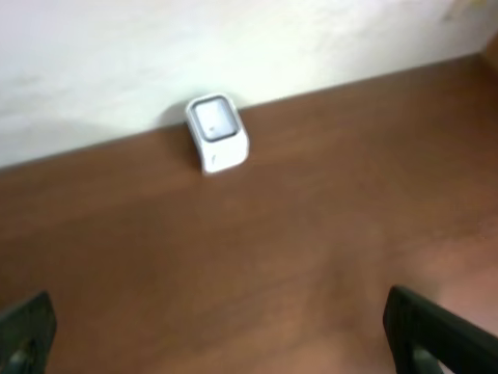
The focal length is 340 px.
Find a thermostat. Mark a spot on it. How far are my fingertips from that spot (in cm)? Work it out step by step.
Where the fingertips would meet: pixel (218, 306), depth: about 9.5 cm
Thermostat: pixel (217, 130), depth: about 61.7 cm
Ahead = object depth - fingertip depth = 61.7 - 9.5 = 52.2 cm
Right of the fingertips: about -0.7 cm
Down from the fingertips: about -13.8 cm
Distance = sqrt(ahead^2 + right^2 + down^2) = sqrt(52.2^2 + (-0.7)^2 + (-13.8)^2) = 54.0 cm
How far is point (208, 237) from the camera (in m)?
0.580
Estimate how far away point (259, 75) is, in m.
0.687
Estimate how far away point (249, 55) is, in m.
0.636
